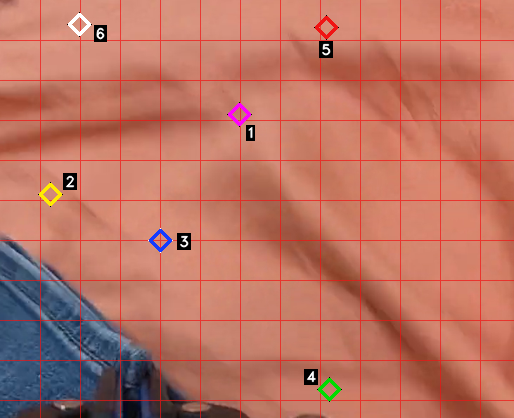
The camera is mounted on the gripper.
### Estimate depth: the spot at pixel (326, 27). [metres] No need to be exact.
Roughly 0.29 metres.

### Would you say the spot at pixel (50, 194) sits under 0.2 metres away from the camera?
No.

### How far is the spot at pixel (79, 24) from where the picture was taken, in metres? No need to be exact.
Close to 0.44 metres.

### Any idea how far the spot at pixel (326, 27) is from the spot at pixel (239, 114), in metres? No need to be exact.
Approximately 0.08 metres.

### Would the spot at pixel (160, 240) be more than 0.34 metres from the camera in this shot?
No.

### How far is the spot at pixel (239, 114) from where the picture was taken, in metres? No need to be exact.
Its depth is about 0.27 metres.

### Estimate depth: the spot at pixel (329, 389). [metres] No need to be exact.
0.17 metres, roughly.

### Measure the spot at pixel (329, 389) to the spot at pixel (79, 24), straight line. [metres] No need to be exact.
About 0.40 metres, straight-line.

